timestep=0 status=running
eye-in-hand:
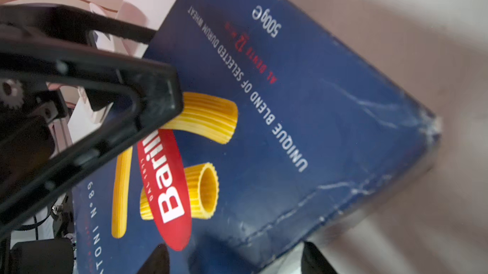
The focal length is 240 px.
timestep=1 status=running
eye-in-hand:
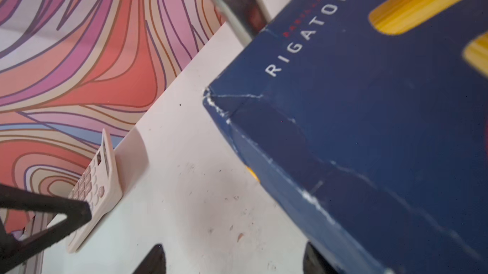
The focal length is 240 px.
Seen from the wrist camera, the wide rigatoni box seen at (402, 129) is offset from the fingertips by 4.5cm to the right.
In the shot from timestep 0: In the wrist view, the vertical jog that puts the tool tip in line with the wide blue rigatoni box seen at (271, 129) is 4.5cm up.
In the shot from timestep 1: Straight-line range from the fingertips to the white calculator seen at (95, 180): 34.6cm.
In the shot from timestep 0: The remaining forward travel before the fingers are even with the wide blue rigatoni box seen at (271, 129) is 1.5cm.
